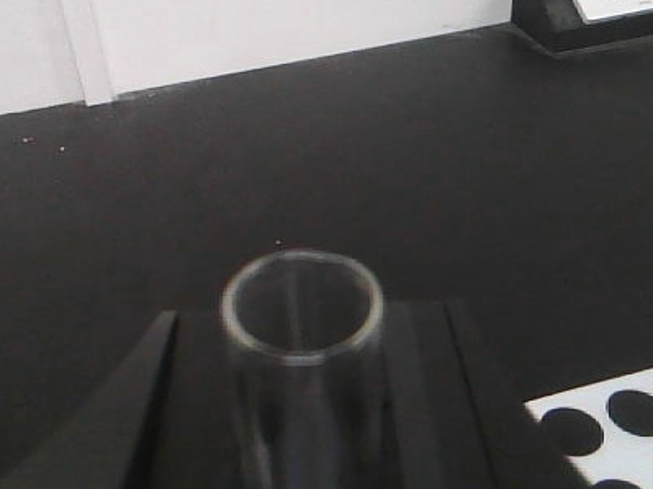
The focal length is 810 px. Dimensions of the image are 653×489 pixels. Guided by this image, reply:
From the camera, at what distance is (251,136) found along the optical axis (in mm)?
681

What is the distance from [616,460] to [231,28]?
0.562 meters

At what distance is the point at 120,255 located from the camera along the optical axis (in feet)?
1.850

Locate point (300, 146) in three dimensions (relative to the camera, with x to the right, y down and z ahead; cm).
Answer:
(-2.2, -8.1, 66.5)

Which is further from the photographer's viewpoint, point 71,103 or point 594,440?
point 71,103

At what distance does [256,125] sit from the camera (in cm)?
69.6

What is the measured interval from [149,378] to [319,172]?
541mm

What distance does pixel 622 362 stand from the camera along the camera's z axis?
46.9cm

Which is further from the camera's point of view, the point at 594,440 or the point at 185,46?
the point at 185,46

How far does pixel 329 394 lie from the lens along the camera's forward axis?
0.089 meters

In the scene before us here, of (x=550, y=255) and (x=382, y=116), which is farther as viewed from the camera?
(x=382, y=116)

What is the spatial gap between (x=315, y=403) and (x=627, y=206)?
539mm

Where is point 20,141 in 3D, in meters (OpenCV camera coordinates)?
(-0.267, -0.090, 0.696)

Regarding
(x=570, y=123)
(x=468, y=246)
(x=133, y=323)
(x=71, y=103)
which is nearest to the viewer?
(x=133, y=323)

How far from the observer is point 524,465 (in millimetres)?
84

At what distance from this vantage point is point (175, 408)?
3.79 inches

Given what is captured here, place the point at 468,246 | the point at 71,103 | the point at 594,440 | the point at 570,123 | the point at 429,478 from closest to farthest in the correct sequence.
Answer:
the point at 429,478
the point at 594,440
the point at 468,246
the point at 570,123
the point at 71,103

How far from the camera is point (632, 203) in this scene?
22.95 inches

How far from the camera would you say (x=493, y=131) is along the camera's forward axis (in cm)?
67.0

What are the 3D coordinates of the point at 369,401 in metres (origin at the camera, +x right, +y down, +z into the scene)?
(0.005, 0.017, 0.093)

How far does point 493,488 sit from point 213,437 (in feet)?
0.100

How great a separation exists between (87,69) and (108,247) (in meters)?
0.235
